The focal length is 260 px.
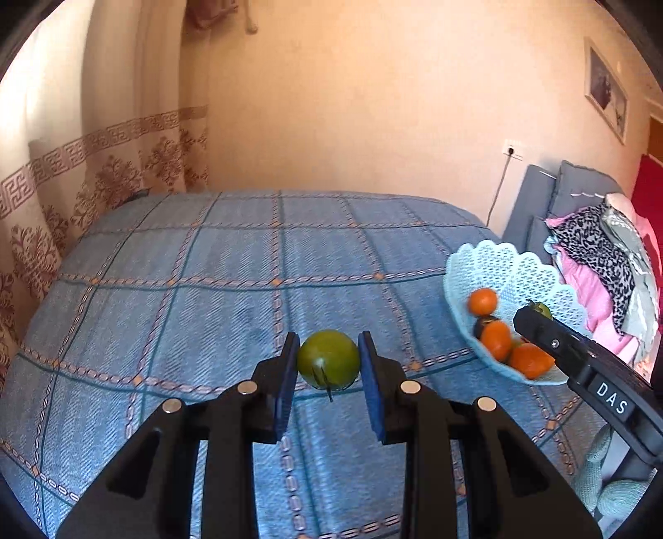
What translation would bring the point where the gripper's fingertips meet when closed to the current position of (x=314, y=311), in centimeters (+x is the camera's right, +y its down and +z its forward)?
(-1.4, 0.5, 13.3)

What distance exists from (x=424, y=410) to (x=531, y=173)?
1.69 meters

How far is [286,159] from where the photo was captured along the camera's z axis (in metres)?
1.01

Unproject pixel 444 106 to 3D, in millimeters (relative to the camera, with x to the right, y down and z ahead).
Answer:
(535, -770, 896)

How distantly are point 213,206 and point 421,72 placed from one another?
103.9 cm

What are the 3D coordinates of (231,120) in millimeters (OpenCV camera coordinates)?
(-403, -634, 860)

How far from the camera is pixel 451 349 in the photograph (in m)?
0.24

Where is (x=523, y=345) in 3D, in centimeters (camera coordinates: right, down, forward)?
(18.4, 6.7, 18.2)

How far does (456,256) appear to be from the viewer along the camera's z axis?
282mm

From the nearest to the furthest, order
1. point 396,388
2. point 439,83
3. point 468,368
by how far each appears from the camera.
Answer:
point 396,388 < point 468,368 < point 439,83

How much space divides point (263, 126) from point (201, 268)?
0.87 m

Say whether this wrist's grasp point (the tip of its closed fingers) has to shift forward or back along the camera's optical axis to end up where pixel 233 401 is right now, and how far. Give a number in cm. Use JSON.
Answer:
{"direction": "back", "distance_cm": 6.4}

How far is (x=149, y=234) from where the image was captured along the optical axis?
32.3cm

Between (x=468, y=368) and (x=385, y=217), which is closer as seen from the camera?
(x=468, y=368)

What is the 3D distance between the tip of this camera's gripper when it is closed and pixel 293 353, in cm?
3.2

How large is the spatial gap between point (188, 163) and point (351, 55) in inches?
31.46

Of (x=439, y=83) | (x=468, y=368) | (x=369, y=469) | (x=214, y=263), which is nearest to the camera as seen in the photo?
(x=369, y=469)

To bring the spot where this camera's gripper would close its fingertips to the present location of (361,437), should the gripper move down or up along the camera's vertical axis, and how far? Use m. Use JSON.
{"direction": "down", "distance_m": 0.091}

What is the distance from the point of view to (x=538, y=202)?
1.10 meters

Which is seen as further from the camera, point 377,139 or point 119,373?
point 377,139

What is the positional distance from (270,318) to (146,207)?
382 mm

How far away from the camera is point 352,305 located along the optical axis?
27.7 cm

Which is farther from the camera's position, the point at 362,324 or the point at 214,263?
the point at 214,263

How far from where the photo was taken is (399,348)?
0.775 ft

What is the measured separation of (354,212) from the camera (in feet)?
1.51

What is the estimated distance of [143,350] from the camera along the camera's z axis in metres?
0.19

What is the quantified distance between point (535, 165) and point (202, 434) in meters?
1.78
